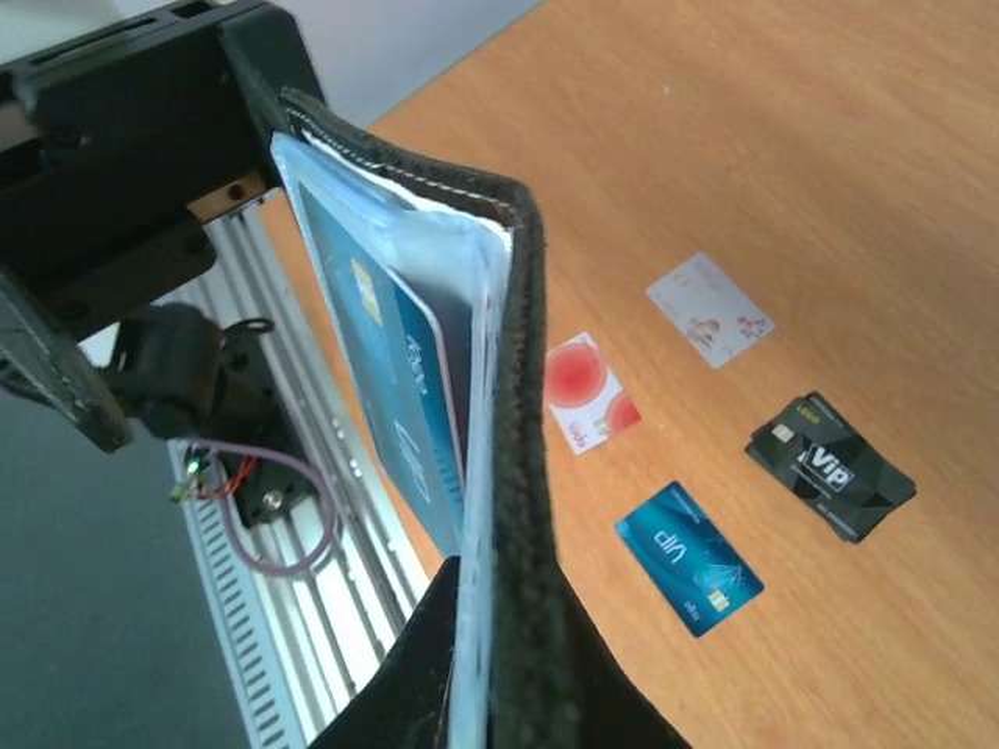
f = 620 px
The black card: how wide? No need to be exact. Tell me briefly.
Best guess: 2 in.
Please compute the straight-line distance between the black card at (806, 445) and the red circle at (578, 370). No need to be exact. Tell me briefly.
That's roughly 6 in.
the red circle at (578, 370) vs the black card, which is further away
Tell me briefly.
The red circle, I'd say.
